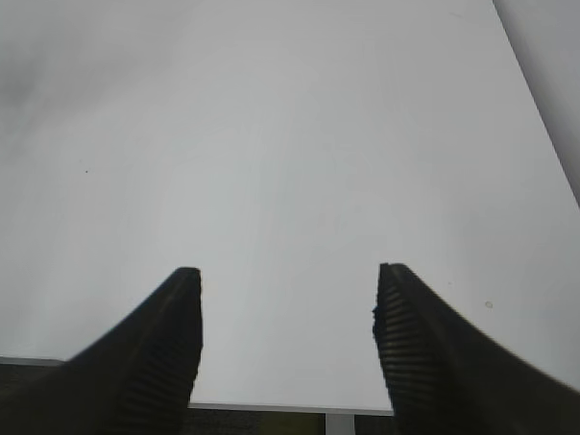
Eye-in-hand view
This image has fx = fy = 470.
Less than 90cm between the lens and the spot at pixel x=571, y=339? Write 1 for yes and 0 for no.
1
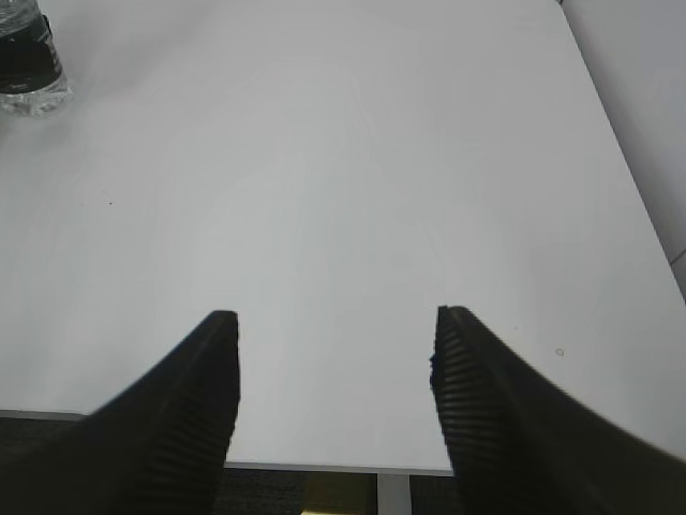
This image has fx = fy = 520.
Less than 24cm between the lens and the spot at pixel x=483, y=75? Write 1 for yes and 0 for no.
0
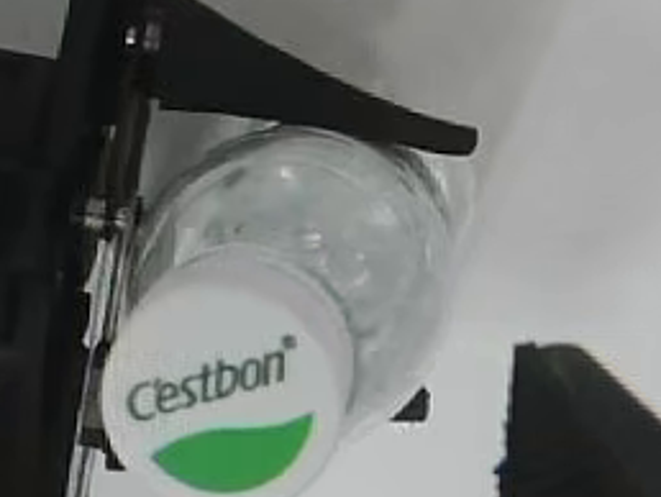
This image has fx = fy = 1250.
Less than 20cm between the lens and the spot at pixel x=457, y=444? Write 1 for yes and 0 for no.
0
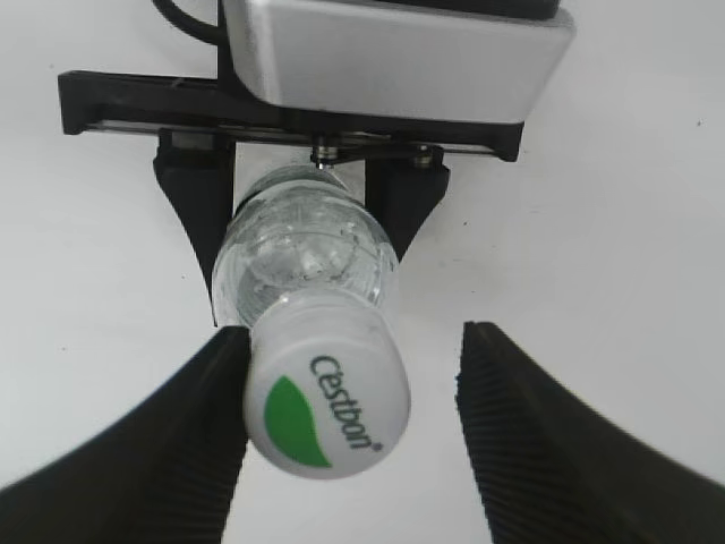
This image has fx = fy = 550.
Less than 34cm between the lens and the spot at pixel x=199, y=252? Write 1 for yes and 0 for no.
1
